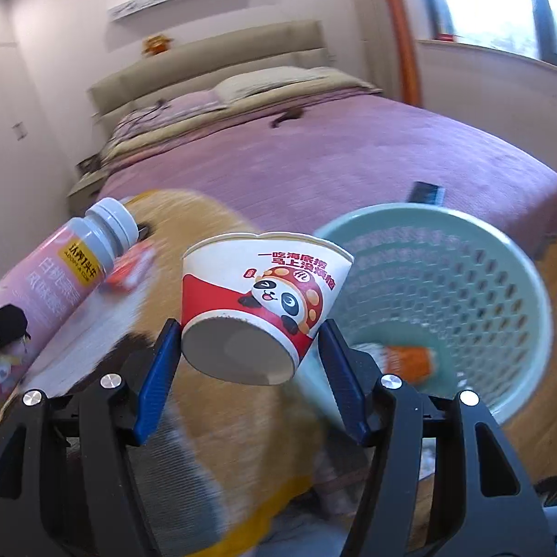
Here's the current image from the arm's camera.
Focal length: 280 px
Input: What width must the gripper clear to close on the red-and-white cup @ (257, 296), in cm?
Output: 6.3cm
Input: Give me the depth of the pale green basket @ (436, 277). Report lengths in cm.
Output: 31.7cm
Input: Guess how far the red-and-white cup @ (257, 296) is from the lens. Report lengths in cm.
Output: 10.6cm
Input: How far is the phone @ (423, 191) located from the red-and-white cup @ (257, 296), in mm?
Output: 665mm
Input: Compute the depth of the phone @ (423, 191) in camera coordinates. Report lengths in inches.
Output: 23.3in
